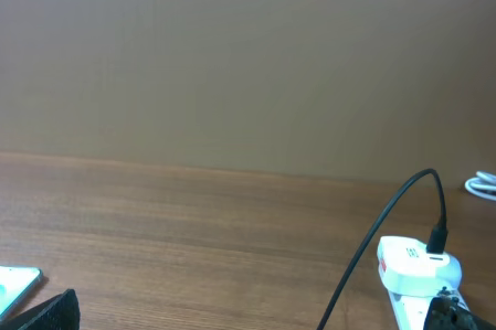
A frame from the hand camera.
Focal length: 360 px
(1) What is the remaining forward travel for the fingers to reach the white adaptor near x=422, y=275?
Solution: approx. 18.9 centimetres
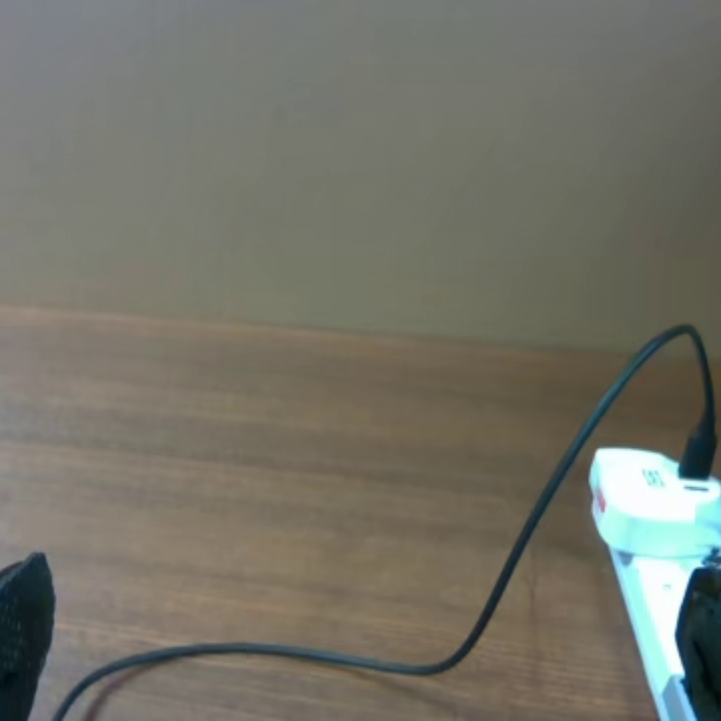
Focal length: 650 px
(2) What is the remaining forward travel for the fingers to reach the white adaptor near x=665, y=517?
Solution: approx. 19.1 centimetres
